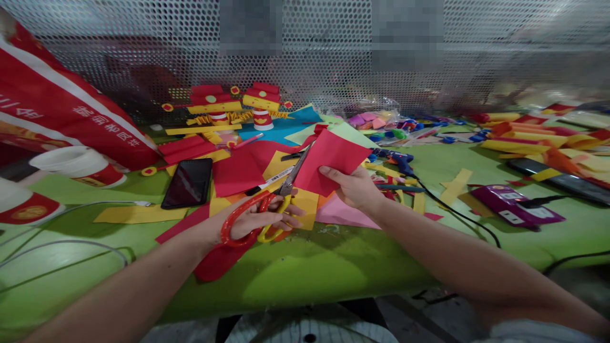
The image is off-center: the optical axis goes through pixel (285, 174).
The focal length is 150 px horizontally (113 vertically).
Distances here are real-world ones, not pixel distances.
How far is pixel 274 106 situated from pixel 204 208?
0.408 meters

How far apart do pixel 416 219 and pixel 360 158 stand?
0.415 ft

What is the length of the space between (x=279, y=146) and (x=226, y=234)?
12.92 inches

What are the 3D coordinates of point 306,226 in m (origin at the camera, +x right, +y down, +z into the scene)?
(0.033, 0.111, 0.240)

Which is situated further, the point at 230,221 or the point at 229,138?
the point at 229,138

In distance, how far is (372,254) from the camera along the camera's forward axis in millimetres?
223

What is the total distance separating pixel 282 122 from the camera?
544 mm

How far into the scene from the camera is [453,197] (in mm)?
315

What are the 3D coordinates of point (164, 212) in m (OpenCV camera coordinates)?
(-0.223, 0.094, 0.275)

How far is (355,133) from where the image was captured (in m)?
0.436

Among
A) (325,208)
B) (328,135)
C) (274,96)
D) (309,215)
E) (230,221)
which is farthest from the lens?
(274,96)

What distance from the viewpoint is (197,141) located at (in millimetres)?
401

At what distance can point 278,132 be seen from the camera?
0.499 meters

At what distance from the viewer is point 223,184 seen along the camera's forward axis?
0.327 meters

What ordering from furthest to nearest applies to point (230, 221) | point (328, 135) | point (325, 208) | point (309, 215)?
point (325, 208) → point (309, 215) → point (328, 135) → point (230, 221)

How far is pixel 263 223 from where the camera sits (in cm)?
17.7

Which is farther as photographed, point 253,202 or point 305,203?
point 305,203

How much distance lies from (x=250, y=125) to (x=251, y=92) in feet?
0.454

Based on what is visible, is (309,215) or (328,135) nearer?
(328,135)

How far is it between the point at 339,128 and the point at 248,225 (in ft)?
1.361

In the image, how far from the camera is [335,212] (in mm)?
276

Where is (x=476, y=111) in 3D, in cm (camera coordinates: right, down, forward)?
(81.8, -35.9, 64.3)

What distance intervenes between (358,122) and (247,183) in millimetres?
486
